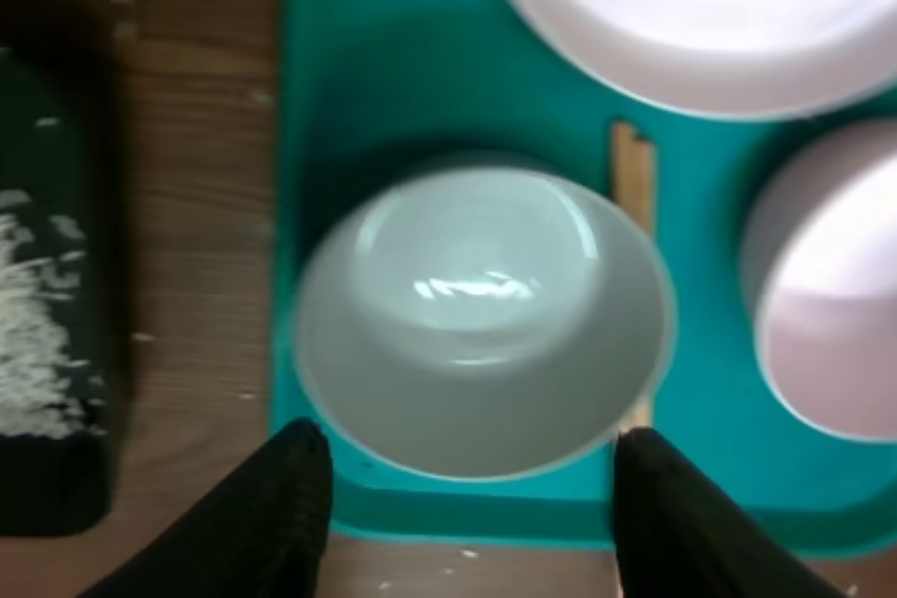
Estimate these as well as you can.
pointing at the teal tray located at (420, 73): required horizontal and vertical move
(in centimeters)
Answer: left by 1.8 cm, up by 0.2 cm
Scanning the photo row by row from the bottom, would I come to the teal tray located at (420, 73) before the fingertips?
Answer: no
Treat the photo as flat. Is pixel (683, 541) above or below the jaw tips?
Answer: below
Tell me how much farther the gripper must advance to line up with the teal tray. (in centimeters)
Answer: 16.4 cm
